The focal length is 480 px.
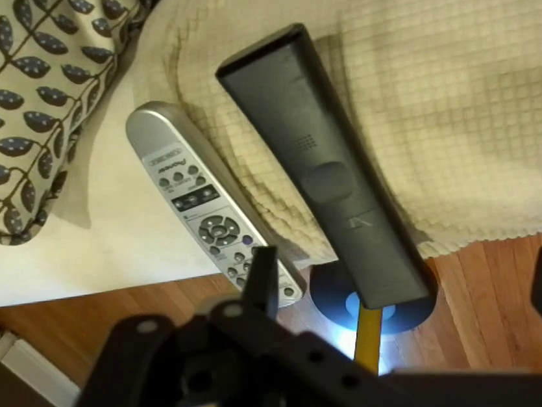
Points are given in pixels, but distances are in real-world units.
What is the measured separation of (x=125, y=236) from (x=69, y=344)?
1.76m

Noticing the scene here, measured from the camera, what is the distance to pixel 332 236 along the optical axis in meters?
0.30

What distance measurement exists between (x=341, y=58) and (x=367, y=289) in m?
0.15

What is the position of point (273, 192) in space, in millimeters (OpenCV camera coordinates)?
(2, -7, 315)

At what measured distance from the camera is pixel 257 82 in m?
0.25

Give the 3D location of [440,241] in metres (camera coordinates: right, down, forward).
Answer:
(0.112, 0.025, 0.307)

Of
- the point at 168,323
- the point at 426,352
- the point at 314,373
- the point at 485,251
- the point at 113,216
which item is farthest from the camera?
the point at 426,352

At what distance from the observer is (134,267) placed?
1.346 ft

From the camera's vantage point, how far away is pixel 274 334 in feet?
0.33

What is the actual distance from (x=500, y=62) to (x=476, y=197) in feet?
0.26

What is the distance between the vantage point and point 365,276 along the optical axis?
12.13 inches

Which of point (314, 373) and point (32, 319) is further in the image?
point (32, 319)

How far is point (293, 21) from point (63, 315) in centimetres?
177.9

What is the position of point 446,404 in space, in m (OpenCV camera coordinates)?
(0.032, 0.037, 0.084)

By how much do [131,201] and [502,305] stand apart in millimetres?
1292

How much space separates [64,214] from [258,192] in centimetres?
16.4

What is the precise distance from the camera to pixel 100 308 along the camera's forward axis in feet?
5.68

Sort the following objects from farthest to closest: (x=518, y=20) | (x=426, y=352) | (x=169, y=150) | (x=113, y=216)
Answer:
(x=426, y=352)
(x=113, y=216)
(x=169, y=150)
(x=518, y=20)

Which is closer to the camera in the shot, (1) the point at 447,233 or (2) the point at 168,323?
(2) the point at 168,323

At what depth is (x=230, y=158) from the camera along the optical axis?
311mm

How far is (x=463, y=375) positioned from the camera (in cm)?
9.2

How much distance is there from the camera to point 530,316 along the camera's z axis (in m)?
1.34

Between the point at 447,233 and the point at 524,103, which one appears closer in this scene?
the point at 524,103
